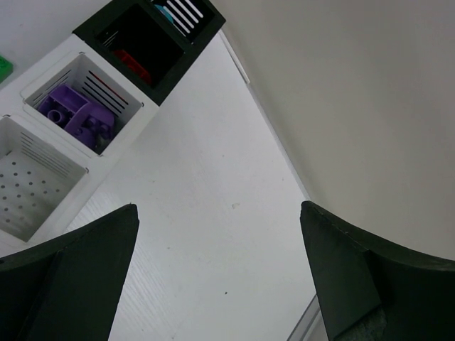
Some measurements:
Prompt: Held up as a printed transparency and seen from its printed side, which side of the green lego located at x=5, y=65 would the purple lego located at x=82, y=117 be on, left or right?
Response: right

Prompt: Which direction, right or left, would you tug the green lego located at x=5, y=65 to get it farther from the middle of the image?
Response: left

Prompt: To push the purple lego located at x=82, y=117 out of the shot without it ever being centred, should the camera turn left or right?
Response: right

